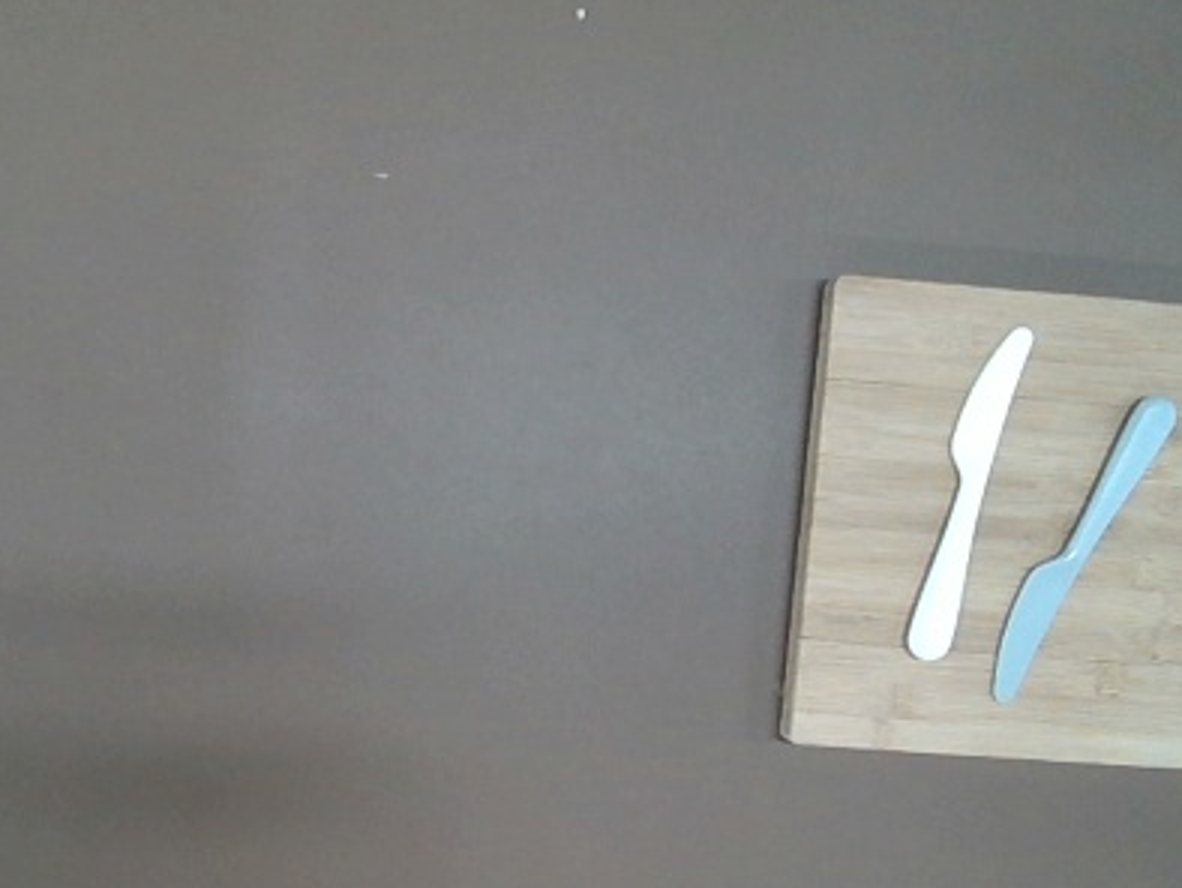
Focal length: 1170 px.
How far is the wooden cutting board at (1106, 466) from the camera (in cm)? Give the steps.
Actual size ≈ 23.4 cm
Edges: (1085, 760), (1118, 302)
Size in the image = √((1118 - 1085)² + (760 - 302)²) = 459 px
Distance = focal length × actual size / size in the image = 1170 × 23.4 / 459 = 59.6 cm
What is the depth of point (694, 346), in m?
0.59
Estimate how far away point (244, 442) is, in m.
0.58
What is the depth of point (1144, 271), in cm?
59.4
